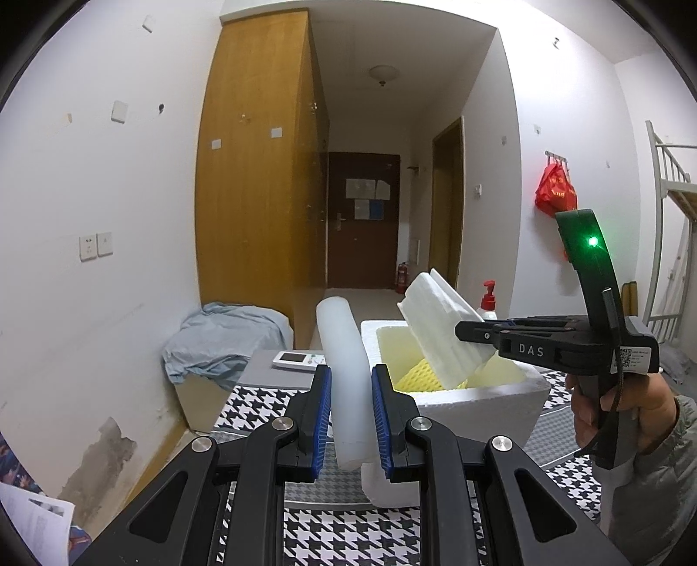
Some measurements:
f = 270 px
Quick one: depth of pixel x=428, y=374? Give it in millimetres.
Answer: 315
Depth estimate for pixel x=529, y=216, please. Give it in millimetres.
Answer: 1235
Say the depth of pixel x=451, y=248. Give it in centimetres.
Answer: 253.3
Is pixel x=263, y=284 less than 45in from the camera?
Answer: No.
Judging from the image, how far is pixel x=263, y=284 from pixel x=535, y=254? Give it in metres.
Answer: 1.596
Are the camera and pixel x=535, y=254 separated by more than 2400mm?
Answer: No.
